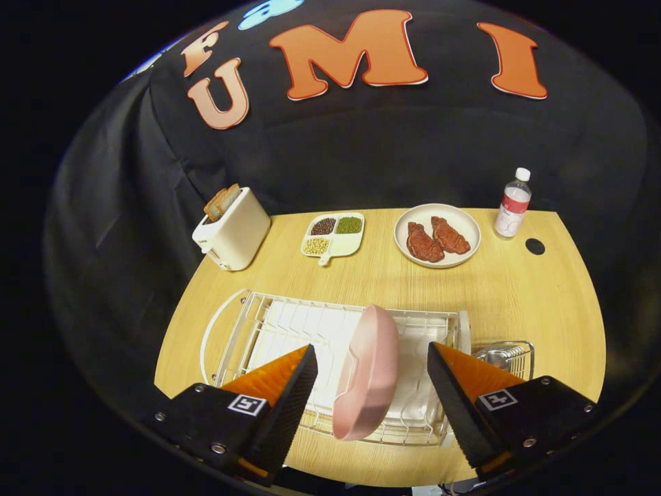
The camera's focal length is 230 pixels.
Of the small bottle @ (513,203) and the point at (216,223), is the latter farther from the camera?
Yep
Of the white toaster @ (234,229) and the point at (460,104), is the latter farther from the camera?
Nope
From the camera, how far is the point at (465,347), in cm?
20.4
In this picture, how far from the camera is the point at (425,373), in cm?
27.9
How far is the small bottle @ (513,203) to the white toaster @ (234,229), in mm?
642
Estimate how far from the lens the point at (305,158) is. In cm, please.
60.9
